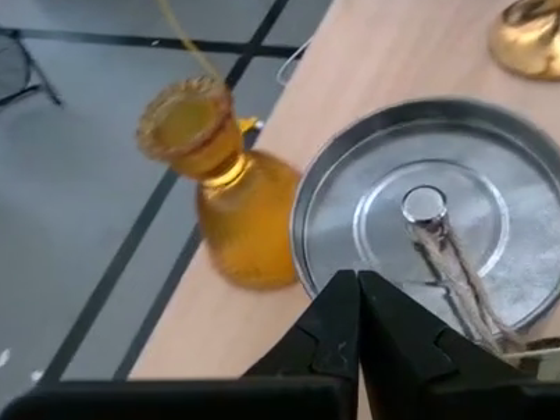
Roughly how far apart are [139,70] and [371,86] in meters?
2.014

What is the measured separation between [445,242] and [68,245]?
1.746 m

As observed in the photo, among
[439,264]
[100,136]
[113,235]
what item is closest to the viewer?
[439,264]

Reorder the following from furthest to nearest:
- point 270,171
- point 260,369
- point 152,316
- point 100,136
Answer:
1. point 100,136
2. point 152,316
3. point 270,171
4. point 260,369

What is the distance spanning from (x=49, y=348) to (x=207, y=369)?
1.513 meters

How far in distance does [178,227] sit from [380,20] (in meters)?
1.349

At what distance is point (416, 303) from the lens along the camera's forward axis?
81mm

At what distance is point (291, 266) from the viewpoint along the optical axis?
0.691 ft

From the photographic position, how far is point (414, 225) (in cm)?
14.3

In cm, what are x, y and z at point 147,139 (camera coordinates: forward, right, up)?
(16.1, -4.6, 2.4)

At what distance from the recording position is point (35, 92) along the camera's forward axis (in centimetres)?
224.7

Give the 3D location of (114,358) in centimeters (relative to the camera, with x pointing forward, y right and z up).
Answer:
(138.8, -49.5, -44.7)

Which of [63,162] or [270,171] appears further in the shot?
[63,162]

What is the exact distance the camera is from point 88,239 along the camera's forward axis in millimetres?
1660

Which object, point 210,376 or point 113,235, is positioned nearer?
point 210,376

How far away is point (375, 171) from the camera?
165mm

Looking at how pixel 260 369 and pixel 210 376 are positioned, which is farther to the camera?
pixel 210 376

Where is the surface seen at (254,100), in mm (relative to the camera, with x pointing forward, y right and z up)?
(1729, -92, 414)

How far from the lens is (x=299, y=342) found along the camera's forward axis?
0.069 m

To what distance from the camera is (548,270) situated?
0.129m

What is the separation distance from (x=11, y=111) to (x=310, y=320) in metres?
2.543

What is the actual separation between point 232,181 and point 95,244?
159.1cm

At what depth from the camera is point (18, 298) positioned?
163.5 cm
